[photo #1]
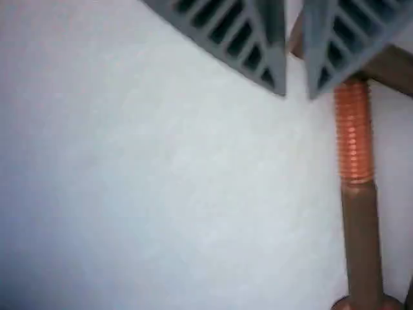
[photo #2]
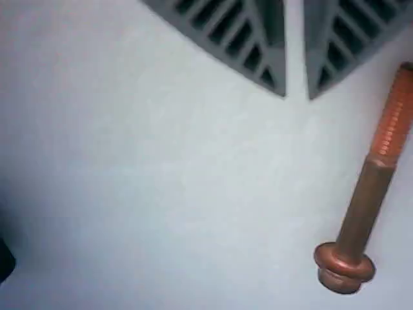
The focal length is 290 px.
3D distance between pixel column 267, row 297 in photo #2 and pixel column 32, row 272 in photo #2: 5.4 inches
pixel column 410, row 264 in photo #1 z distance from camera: 6.0 inches
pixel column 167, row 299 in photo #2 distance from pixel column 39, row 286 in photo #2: 3.0 inches
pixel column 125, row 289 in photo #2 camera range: 6.5 inches
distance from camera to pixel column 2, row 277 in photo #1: 6.7 inches
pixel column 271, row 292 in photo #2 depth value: 6.2 inches
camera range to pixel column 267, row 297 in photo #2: 6.2 inches
